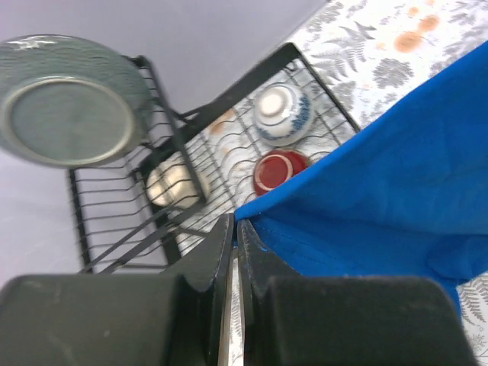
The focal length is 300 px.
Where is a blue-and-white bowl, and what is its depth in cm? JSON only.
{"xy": [284, 108], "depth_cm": 49.9}
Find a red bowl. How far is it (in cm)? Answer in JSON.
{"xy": [280, 164], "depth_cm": 46.7}
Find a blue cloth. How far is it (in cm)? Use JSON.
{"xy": [422, 171], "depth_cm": 18.6}
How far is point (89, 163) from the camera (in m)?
0.441
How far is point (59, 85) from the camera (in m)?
0.336
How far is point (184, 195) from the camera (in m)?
0.535
